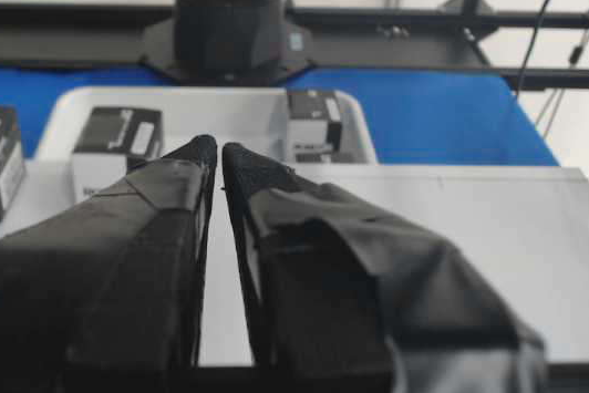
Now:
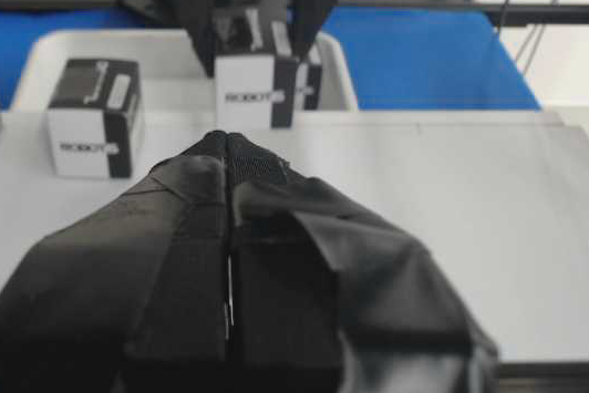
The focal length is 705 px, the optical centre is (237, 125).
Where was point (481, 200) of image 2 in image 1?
[505, 253]
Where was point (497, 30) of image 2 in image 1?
[515, 93]
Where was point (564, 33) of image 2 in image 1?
[581, 105]
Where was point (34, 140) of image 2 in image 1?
[57, 187]
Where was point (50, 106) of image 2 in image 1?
[74, 152]
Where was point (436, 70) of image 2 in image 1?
[456, 130]
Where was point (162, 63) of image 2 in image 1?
[183, 120]
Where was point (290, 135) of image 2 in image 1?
hidden
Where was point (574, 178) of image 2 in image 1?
out of view
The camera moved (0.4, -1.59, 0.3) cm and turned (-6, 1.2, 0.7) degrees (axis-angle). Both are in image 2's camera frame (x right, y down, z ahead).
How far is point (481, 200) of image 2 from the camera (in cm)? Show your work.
Match in image 1: (505, 253)
Lens distortion: small
With the camera's turn undone = (505, 253) rotated by (6, -1.2, -0.7) degrees = (486, 174)
Disparity in y = 174 - 200 = -26 px
Pixels from centre = 174 - 125 = 49 px
Depth = (focal length * move down - pixels from centre * move ahead) / disparity = (705 * (-1.59) - 49 * 0.3) / (-26) = (-1120.95 - 14.7) / (-26) = -1135.65 / (-26) = 43.7 cm
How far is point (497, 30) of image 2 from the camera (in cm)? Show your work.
Match in image 1: (515, 93)
Lens distortion: small
With the camera's turn undone = (515, 93) rotated by (6, -1.2, -0.7) degrees = (500, 16)
Disparity in y = 16 - 30 = -14 px
Pixels from centre = 16 - 125 = -109 px
Depth = (focal length * move down - pixels from centre * move ahead) / disparity = (705 * (-1.59) - (-109) * 0.3) / (-14) = (-1120.95 - (-32.7)) / (-14) = -1088.25 / (-14) = 77.7 cm
